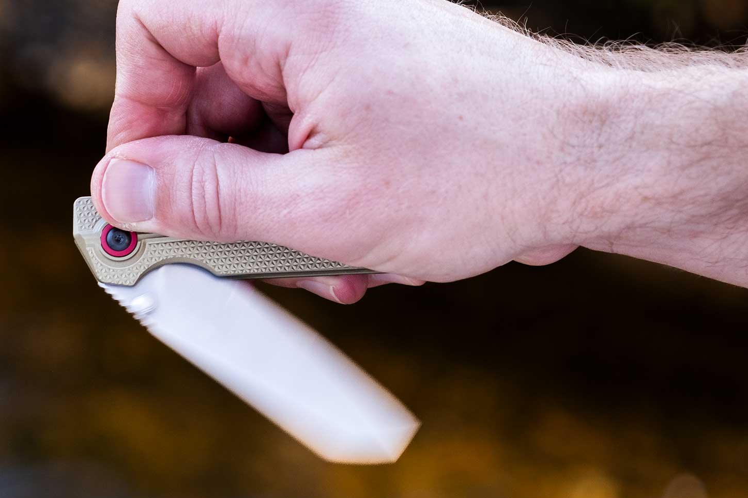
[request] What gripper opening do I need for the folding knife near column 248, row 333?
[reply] About 3.6 cm
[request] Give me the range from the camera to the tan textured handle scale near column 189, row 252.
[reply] About 24.6 cm
